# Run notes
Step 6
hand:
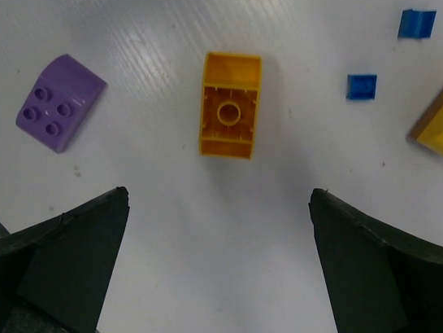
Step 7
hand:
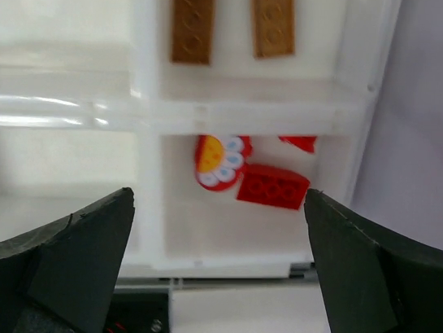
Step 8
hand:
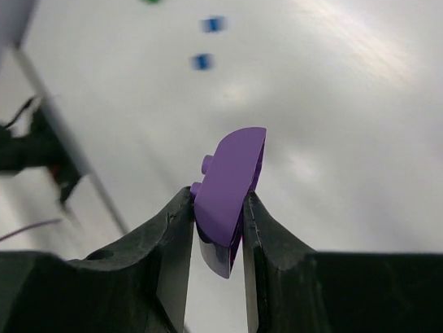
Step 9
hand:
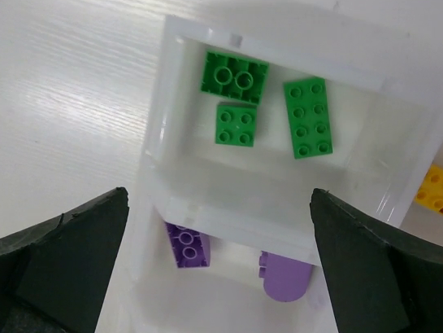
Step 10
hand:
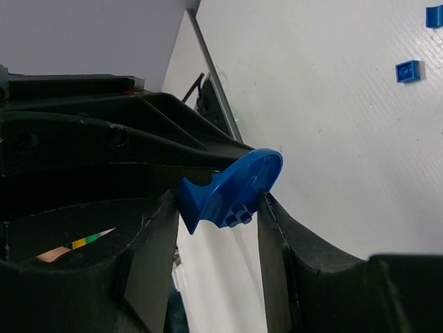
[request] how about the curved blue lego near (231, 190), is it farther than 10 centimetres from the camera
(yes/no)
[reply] yes
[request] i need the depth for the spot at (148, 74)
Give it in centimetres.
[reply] Looks like 86.0 centimetres.
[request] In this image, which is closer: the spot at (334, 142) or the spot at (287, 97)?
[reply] The spot at (334, 142) is nearer.
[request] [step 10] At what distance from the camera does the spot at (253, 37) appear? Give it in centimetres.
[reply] Somewhere near 48.7 centimetres.
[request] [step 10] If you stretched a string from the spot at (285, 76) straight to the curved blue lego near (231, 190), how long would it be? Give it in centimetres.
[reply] roughly 33.7 centimetres
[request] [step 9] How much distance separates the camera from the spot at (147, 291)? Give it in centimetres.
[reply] That's 29.4 centimetres.
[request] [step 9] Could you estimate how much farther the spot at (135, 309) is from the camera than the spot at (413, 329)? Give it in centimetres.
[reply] Roughly 20.9 centimetres farther from the camera.
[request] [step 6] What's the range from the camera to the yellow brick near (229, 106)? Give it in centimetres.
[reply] 18.2 centimetres, roughly.
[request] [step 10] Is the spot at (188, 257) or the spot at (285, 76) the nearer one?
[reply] That would be the spot at (285, 76).
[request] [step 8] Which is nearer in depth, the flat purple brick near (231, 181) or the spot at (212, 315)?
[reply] The closer one is the flat purple brick near (231, 181).
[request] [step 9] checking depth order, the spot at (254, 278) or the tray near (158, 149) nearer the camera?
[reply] The tray near (158, 149), it seems.
